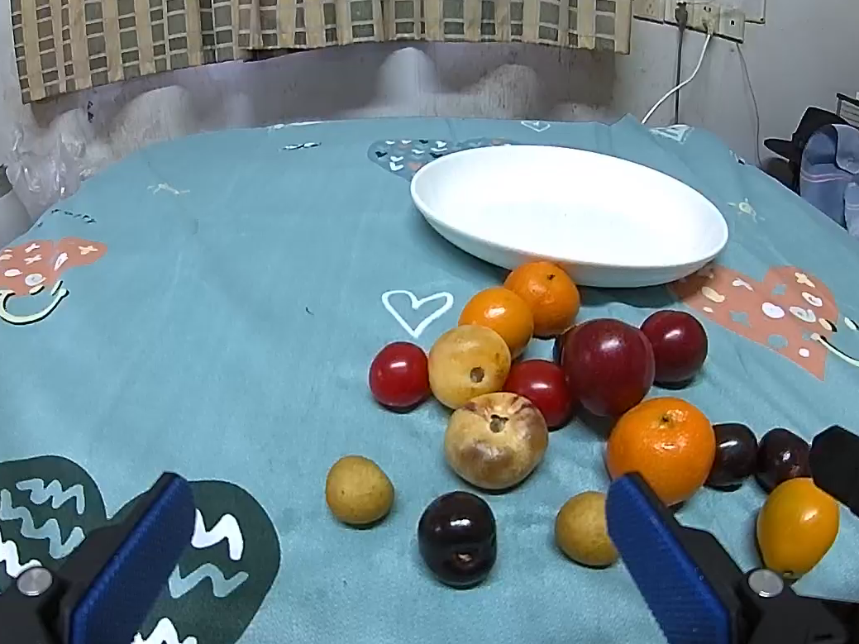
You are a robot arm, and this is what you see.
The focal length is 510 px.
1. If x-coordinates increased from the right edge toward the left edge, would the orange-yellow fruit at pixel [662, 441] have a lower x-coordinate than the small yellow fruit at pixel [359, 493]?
yes
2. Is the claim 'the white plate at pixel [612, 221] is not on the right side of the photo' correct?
no
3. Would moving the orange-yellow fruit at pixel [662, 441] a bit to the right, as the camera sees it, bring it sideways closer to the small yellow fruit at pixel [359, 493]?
no
